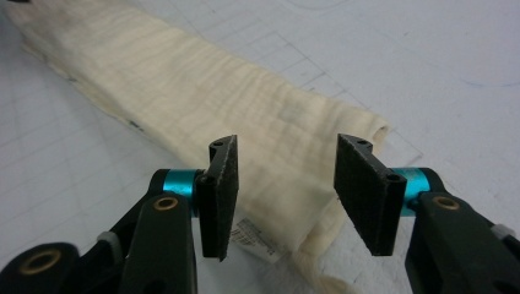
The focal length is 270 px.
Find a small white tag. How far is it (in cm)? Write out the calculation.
Location: (249, 238)
Edges: (245, 249), (261, 231)
Size in pixels = √((261 − 245)² + (249 − 231)²) = 24 px
Real size ≈ 1.0 cm
Depth = focal length × real size ÷ size in pixels = 270 × 1.0 ÷ 24 = 11.2 cm
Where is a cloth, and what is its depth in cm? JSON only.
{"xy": [150, 64], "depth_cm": 18.9}
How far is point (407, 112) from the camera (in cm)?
15.8
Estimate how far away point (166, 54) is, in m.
0.193
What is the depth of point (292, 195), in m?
0.117
